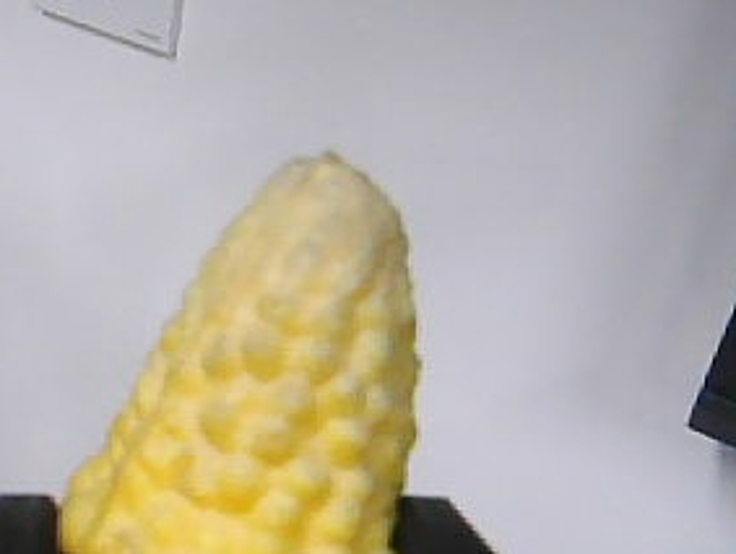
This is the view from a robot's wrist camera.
Tell me how far into the scene the spot at pixel <547, 290> sits, measured from the camera. Measure in centimeters. Answer in JSON.
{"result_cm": 62}

Tell me how far into the scene the spot at pixel <300, 472> sits, measured from the camera. Measure in centimeters. Answer in JSON.
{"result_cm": 10}

Tell me how far into the scene the spot at pixel <706, 446> sits, measured from the camera. Measure in centimeters. Answer in JSON.
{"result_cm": 62}

Tell me how far into the scene the spot at pixel <276, 347> sits, measured from the camera. Measure in centimeters. Answer in JSON.
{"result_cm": 10}

Tell me how far into the scene the spot at pixel <308, 146> sits, measured from the camera. Measure in centimeters. Answer in JSON.
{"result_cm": 65}

Tell me how far into the scene the spot at pixel <607, 412> sits, measured from the camera. Measure in centimeters. Answer in JSON.
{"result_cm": 63}

What depth does the camera see the spot at pixel <29, 505> at? Measure in centimeters. Answer in JSON.
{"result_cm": 11}

So how far is the spot at pixel <276, 347> from the spot at pixel <29, 505>? Measure in centimeters. Answer in JSON.
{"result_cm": 3}

